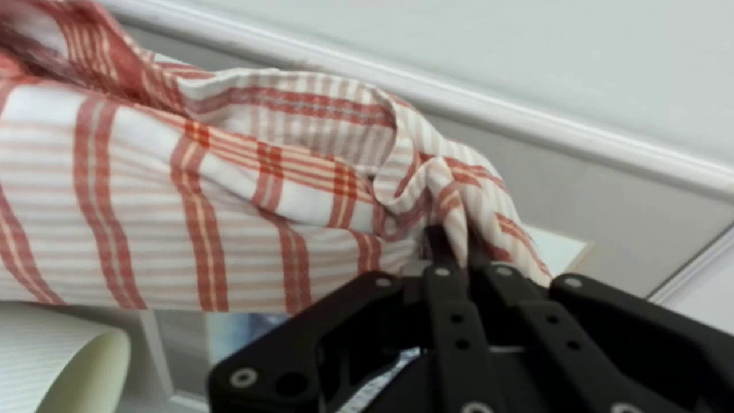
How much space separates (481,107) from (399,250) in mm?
197

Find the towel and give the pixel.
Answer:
[240, 253]

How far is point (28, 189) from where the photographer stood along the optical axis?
5.96 inches

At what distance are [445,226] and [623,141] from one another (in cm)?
24.9

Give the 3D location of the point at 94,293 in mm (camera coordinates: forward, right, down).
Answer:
(172, -113, 35)

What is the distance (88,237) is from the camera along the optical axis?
163 mm

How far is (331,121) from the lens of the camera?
178mm

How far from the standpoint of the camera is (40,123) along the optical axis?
0.15 metres

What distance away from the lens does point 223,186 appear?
16.0 cm

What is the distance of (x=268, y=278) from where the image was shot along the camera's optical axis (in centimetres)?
17.0

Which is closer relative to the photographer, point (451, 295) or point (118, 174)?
point (451, 295)

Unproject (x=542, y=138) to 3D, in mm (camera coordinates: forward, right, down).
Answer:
(331, 136, -55)

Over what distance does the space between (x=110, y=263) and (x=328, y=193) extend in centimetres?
9.1

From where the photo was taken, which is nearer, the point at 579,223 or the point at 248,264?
the point at 248,264

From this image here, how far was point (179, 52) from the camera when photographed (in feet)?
1.19

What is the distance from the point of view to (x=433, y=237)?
0.514 feet

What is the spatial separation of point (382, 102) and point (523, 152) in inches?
8.30
